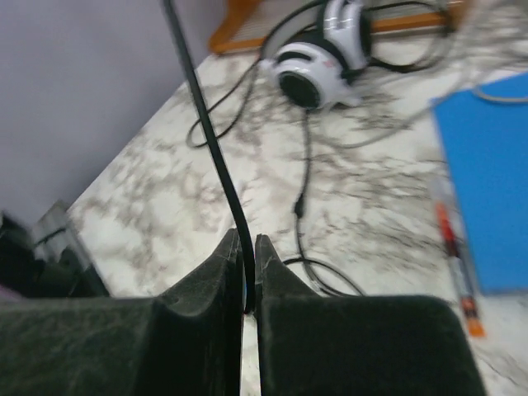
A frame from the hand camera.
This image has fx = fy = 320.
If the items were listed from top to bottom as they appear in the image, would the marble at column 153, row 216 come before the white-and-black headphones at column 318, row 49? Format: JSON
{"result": "no"}

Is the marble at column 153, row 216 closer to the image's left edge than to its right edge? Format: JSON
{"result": "yes"}

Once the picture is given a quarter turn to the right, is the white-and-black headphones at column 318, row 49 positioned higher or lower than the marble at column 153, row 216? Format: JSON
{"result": "lower"}

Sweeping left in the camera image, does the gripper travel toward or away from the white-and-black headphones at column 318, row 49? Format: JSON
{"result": "away from"}

